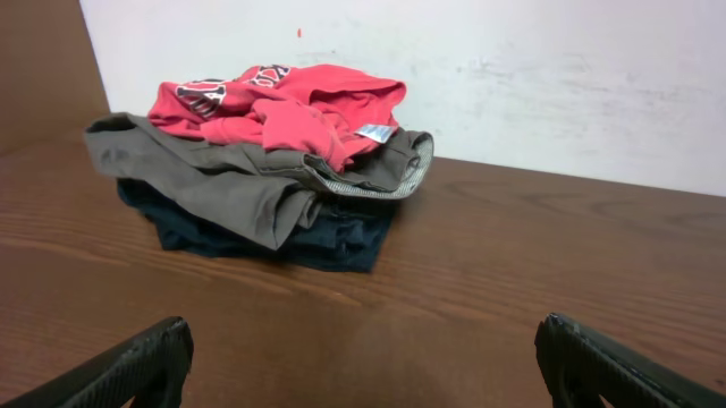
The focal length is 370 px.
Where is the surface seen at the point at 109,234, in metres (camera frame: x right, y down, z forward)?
(-0.265, 0.031, 0.377)

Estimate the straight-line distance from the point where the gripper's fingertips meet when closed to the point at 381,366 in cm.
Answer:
20.1

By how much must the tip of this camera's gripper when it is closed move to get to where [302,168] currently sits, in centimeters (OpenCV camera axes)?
(-4.4, -5.9, 16.8)

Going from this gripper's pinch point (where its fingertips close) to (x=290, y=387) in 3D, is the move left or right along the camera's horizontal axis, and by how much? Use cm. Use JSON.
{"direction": "left", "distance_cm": 5.1}

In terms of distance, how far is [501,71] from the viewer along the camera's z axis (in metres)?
0.534

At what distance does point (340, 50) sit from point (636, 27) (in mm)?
402

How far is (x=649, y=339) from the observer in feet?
1.052

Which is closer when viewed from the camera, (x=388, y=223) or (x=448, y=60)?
(x=388, y=223)

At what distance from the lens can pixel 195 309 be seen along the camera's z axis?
0.305m

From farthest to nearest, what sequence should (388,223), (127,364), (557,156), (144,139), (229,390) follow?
(557,156) > (388,223) > (144,139) > (229,390) > (127,364)

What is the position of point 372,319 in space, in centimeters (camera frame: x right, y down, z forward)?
(0.6, 9.7, 31.3)

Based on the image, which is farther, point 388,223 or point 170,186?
point 388,223

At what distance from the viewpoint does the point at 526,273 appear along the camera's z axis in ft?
1.253

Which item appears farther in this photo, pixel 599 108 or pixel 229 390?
pixel 599 108

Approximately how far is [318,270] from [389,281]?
0.229ft

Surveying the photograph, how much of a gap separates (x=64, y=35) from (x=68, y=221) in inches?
14.00

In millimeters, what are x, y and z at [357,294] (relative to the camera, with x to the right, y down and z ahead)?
(-7, 82, 335)

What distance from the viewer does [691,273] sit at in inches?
15.97

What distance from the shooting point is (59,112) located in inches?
22.41

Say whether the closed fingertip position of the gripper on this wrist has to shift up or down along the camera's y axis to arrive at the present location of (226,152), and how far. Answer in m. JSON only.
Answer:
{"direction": "up", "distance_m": 0.075}

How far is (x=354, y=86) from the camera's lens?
1.384ft

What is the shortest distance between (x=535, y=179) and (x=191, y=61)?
1.911 ft

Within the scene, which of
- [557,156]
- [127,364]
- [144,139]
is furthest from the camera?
[557,156]

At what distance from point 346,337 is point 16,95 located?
573mm

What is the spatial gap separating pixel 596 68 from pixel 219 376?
588 mm

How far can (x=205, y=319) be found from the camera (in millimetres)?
298

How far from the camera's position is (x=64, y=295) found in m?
0.305
